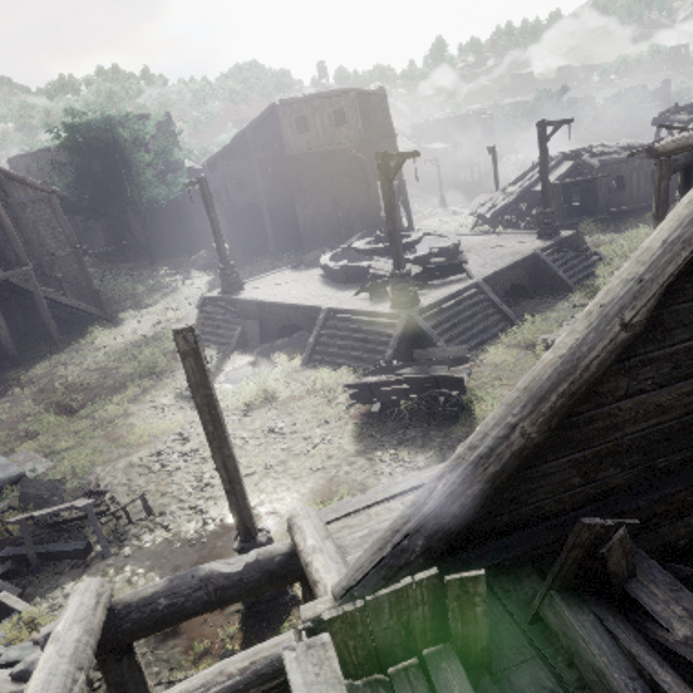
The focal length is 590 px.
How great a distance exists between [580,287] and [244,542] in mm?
18268

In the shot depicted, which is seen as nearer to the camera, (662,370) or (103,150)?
(662,370)

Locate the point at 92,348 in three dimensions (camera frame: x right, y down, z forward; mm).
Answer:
(-11384, 185, 28055)

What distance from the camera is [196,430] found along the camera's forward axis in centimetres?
1700

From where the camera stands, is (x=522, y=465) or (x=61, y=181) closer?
(x=522, y=465)

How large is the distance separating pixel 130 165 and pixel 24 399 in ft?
75.5

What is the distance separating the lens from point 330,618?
3513 mm

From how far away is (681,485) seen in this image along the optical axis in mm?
4932

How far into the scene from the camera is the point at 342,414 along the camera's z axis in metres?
15.8

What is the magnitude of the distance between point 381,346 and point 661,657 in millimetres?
15257

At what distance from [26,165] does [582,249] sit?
62.0m

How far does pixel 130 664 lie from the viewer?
668 centimetres

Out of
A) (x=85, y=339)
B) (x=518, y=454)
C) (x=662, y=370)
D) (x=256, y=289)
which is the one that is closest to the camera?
(x=518, y=454)

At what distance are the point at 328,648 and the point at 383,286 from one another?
17341mm

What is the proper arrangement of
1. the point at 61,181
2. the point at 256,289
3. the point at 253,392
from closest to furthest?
the point at 253,392, the point at 256,289, the point at 61,181

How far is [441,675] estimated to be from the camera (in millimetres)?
3590

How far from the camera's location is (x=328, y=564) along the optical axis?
5.29 m

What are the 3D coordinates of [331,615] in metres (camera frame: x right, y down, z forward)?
(-0.08, 1.66, 3.53)

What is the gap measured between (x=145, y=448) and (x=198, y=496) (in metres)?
3.78

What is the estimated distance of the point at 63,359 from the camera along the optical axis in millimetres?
27089

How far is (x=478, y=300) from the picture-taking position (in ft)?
65.3

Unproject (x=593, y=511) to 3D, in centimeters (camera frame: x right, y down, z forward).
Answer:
(220, 146, 490)

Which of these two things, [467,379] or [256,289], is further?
[256,289]
